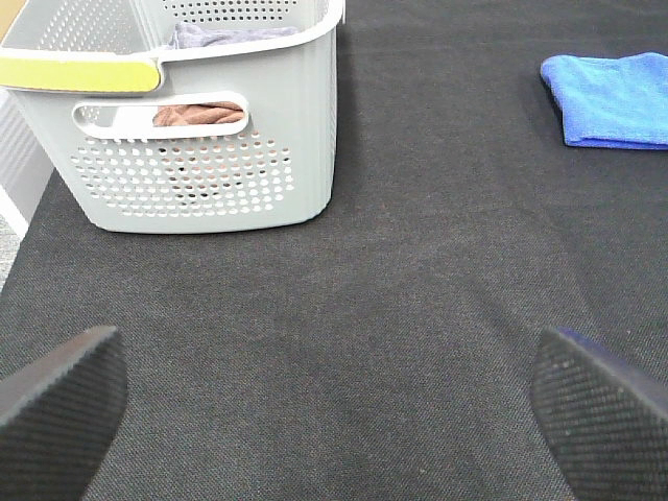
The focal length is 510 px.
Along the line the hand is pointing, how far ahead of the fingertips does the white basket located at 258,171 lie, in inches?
10.6 in.

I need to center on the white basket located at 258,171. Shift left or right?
Left.

